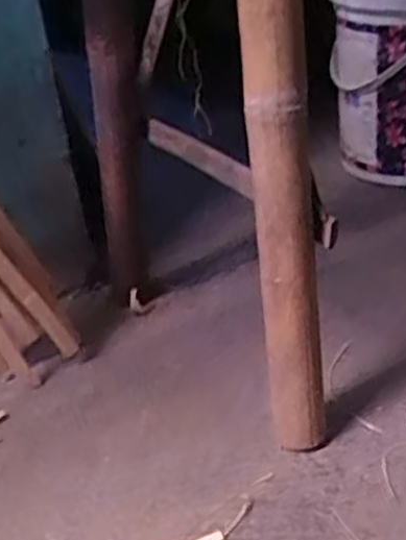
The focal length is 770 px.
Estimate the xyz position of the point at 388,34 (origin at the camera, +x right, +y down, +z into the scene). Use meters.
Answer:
(0.328, -0.410, 1.419)

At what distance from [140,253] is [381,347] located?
43.9 centimetres

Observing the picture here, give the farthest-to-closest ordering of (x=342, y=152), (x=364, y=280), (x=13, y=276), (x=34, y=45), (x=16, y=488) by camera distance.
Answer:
(x=342, y=152) > (x=364, y=280) > (x=34, y=45) > (x=13, y=276) > (x=16, y=488)

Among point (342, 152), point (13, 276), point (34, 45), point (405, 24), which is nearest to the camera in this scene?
point (13, 276)

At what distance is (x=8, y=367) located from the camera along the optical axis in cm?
106.1

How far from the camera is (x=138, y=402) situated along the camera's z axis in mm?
1015

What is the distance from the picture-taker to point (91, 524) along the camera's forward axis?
0.828 metres

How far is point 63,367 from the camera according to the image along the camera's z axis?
1.078m

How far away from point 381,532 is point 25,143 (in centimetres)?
81.7

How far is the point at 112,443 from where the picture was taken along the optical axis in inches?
37.21

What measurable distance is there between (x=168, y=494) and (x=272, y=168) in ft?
1.248

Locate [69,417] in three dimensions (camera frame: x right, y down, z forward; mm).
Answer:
(-176, 194, 992)

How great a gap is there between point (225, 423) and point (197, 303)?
0.965 ft

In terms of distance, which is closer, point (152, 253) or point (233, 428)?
point (233, 428)

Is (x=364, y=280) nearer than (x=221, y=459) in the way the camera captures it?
No

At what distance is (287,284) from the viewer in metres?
0.798

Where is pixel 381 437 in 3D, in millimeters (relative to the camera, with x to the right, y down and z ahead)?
(215, 201, 905)

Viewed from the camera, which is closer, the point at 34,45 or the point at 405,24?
the point at 34,45

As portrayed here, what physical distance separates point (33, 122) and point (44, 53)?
0.120 meters

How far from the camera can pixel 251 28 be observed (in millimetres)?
729

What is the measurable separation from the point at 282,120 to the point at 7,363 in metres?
0.546

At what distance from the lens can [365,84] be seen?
1481 mm

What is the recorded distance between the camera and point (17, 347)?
1.072 meters
